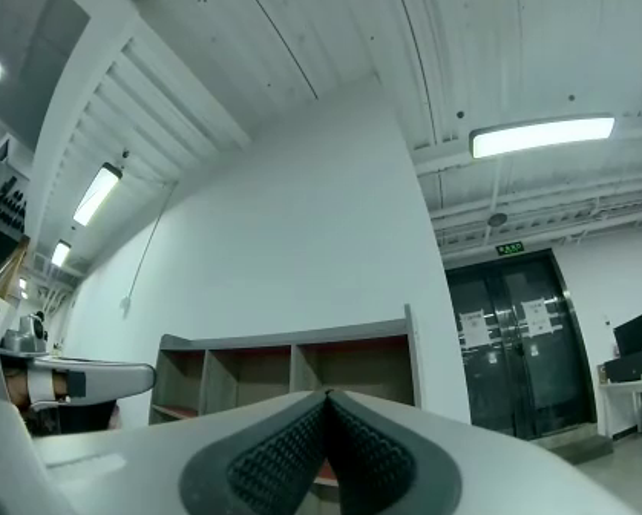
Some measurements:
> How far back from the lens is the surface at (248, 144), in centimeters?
153.5cm.
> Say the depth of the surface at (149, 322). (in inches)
43.4in.
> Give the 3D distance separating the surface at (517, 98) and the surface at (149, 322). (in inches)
111.6in.
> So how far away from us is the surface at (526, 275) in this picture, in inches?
94.0in.
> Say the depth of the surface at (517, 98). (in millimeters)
1215mm.
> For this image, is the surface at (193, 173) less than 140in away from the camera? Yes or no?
Yes.
